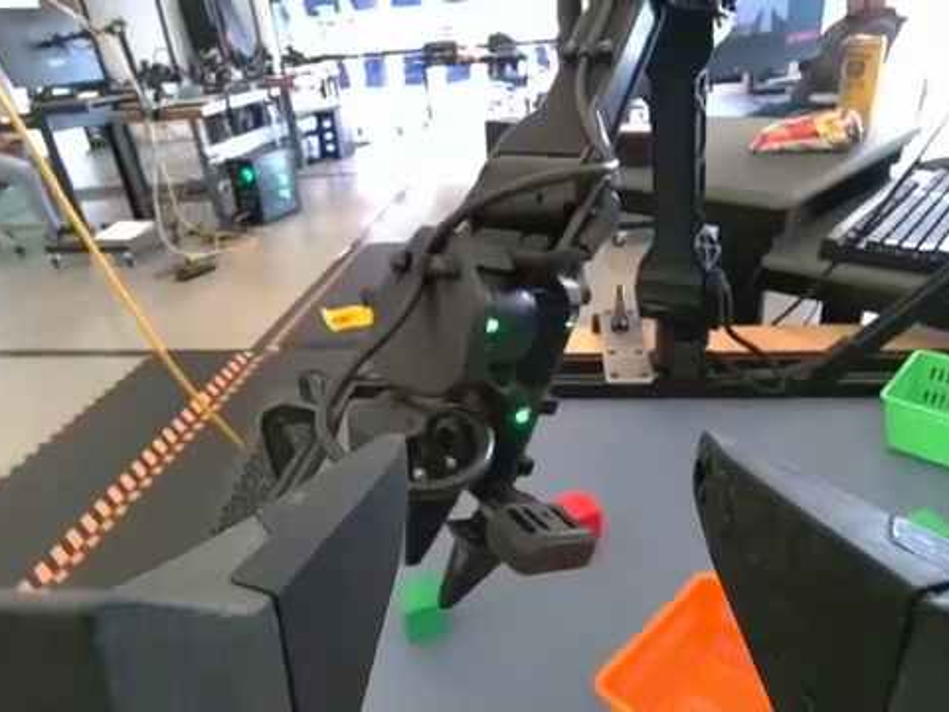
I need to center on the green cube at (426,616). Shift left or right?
left
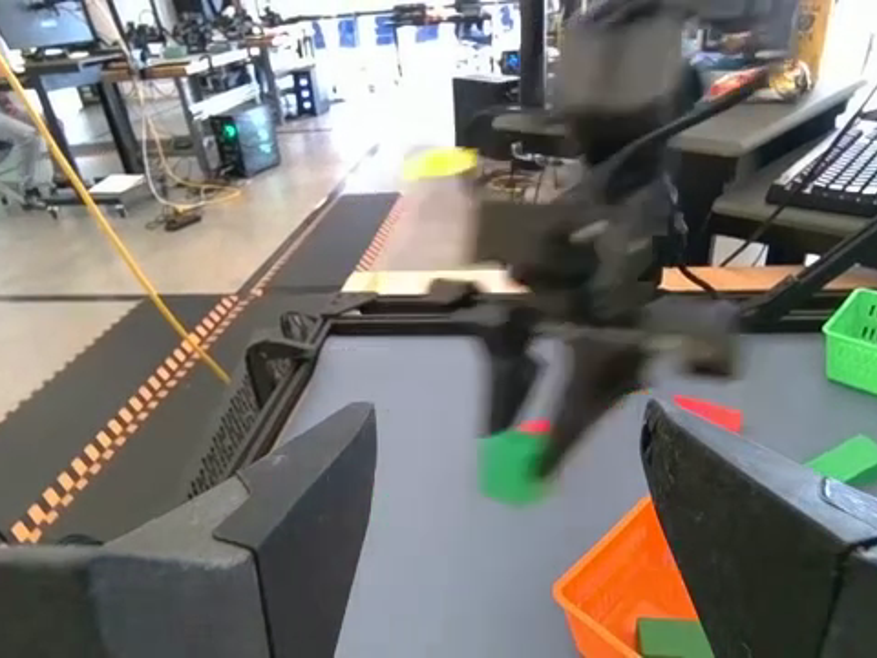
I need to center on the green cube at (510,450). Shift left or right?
right
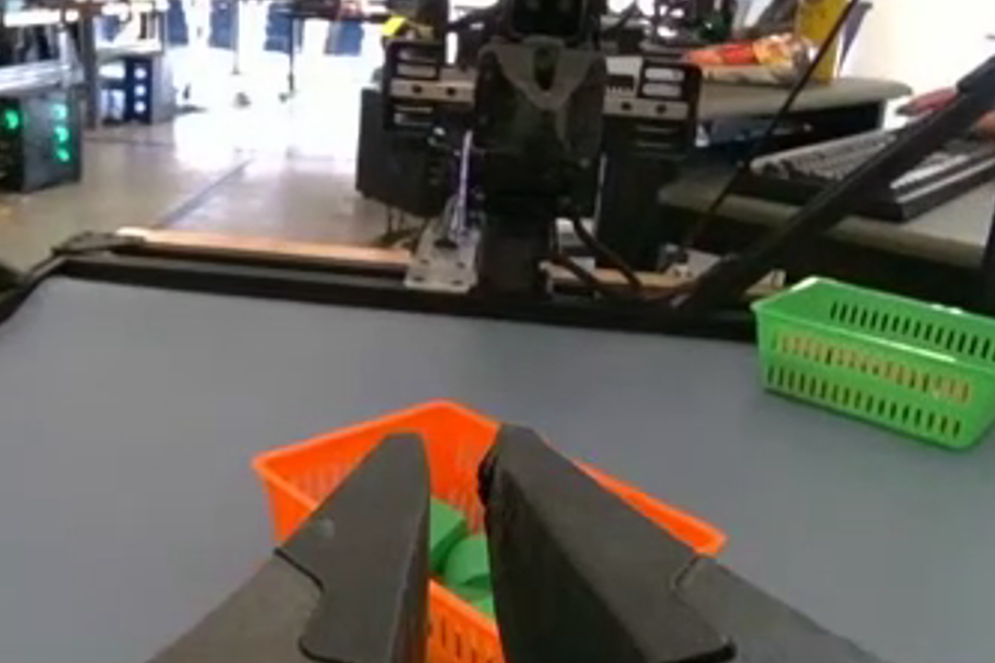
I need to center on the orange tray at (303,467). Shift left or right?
left
